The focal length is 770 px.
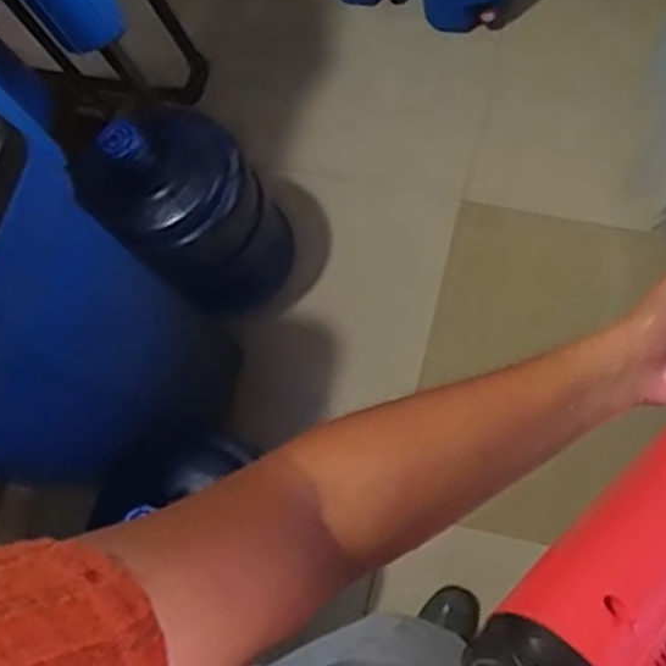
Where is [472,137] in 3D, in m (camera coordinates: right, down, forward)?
(0.326, -0.451, 1.710)

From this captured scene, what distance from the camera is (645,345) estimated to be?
456mm

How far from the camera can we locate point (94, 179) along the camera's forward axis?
1.163 meters

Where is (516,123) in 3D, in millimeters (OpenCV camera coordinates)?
(428, -485, 1704)

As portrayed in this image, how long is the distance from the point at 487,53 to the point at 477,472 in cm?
141.3

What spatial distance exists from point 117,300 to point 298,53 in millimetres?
988

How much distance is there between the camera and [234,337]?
4.520 feet

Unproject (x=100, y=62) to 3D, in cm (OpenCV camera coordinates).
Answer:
(-41.7, -51.4, 152.8)

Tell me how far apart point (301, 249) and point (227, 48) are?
1.941 ft

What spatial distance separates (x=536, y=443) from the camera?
0.451m

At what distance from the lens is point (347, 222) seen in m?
1.811

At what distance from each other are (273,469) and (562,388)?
0.571ft

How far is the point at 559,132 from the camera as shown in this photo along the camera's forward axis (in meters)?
1.714

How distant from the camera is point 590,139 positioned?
1.717 metres

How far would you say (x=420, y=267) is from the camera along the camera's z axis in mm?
1801

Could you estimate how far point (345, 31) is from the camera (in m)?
1.716

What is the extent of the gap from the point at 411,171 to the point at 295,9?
0.444m
